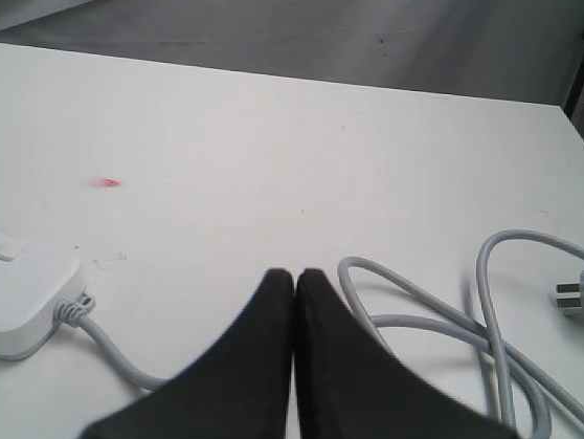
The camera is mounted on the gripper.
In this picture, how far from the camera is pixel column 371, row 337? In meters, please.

About 0.087 metres.

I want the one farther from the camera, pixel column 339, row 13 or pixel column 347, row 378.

I think pixel column 339, row 13.

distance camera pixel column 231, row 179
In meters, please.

I'd say 0.472 metres.

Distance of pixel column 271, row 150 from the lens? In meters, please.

Close to 0.519 metres.

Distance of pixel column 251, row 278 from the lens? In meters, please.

The depth is 0.375 metres.

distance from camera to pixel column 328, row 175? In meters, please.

About 0.489 metres from the camera.

